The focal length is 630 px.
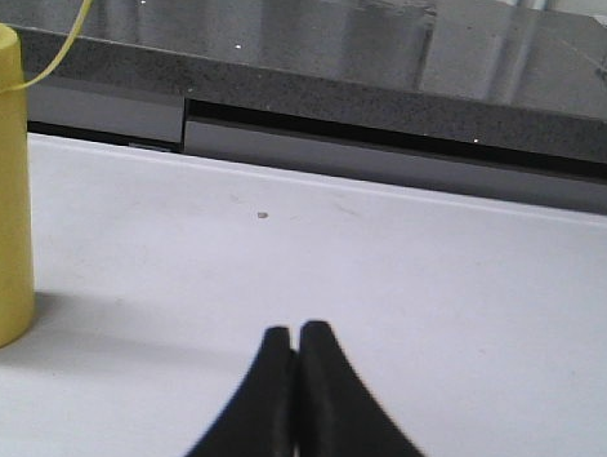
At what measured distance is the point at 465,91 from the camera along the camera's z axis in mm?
573

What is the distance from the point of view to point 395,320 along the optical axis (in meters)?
0.422

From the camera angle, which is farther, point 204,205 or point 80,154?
point 80,154

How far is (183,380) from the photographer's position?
34.8 cm

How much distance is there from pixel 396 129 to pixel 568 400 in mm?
268

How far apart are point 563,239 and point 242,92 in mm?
308

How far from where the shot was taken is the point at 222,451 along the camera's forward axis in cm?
7.6

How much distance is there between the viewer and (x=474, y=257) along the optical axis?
508 millimetres

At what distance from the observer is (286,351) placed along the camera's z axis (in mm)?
105

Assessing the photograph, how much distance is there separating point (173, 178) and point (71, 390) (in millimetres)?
250

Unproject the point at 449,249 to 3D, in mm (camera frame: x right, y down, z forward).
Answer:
(117, 17, 512)

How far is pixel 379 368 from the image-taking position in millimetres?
381

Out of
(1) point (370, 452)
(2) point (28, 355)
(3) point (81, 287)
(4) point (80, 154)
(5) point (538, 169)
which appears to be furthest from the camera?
(5) point (538, 169)

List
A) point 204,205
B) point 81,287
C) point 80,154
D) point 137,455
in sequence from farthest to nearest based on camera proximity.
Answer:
point 80,154, point 204,205, point 81,287, point 137,455

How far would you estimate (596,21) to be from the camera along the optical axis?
1024 mm

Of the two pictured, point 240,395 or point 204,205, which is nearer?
point 240,395

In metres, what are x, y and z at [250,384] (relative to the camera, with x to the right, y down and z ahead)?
(-0.008, 0.023, 0.094)

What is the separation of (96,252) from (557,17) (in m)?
0.861

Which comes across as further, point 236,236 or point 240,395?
point 236,236

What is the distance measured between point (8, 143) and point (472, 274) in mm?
337

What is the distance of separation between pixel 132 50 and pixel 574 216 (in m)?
0.428

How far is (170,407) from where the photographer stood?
33.1 centimetres

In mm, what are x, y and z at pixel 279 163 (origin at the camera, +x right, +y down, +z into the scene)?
(-23, -62, 600)
